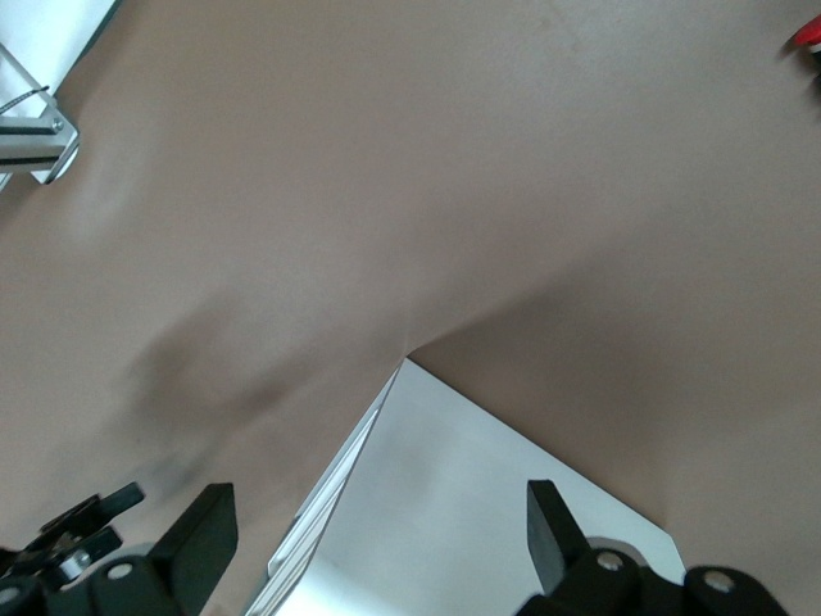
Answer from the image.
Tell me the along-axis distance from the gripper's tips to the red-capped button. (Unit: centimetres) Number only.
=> 23
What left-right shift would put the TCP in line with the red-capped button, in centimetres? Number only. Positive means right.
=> 30
